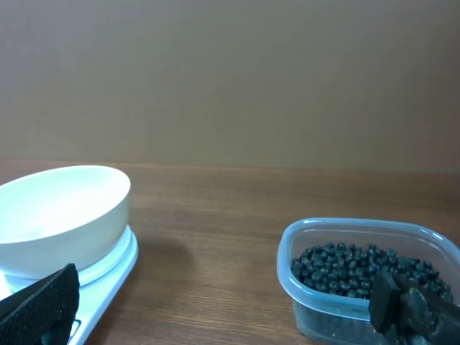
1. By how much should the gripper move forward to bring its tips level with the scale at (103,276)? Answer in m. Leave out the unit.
0.184
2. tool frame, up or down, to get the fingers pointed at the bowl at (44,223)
down
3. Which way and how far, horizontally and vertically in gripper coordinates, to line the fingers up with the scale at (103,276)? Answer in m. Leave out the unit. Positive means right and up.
[-0.137, -0.169]
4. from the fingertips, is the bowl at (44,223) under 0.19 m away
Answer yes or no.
no
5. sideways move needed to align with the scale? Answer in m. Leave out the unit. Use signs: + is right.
-0.137
